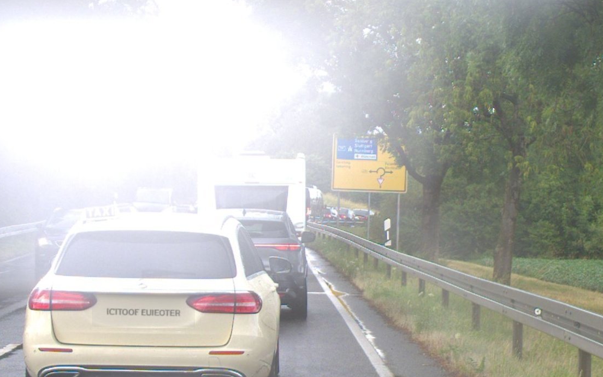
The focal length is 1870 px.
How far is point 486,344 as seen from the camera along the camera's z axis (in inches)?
785

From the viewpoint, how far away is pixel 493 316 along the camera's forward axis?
74.1ft

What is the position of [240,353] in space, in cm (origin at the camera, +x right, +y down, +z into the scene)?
(-42, 112, 1277)

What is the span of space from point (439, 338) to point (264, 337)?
880 cm

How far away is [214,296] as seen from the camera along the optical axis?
12764mm

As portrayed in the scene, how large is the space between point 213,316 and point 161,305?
363mm

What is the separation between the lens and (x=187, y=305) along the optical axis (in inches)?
505

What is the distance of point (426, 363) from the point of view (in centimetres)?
1857

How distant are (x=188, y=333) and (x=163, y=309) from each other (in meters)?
0.24

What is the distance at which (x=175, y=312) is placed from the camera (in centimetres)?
1281

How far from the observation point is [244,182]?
3896cm

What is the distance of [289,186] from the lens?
3905 cm

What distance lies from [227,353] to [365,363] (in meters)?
5.88

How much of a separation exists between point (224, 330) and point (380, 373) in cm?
457

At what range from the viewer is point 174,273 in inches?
506

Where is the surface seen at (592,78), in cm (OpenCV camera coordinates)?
(369, -138, 2375)

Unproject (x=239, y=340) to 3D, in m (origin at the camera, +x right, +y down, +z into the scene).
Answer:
(-0.42, 1.03, 12.83)
